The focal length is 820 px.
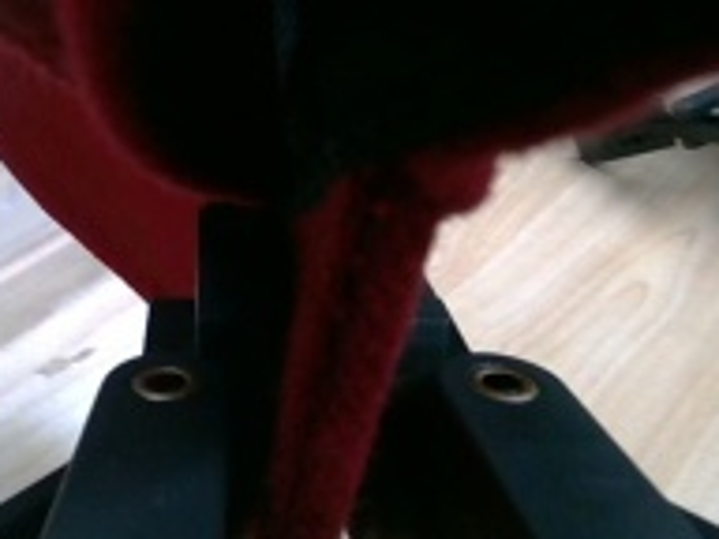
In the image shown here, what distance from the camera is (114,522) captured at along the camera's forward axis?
57mm

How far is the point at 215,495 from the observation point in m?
0.061

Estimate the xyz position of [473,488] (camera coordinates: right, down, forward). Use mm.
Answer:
(9, 18, 71)

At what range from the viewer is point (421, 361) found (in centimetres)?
8.5

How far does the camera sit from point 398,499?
8.6cm

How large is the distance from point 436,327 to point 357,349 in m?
0.020

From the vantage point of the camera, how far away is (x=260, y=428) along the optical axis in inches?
3.17

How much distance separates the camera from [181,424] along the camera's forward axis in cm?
6.9

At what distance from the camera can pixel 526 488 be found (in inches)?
2.59

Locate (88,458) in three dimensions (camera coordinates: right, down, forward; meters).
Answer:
(-0.022, 0.015, 0.063)

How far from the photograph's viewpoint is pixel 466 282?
1.233 ft
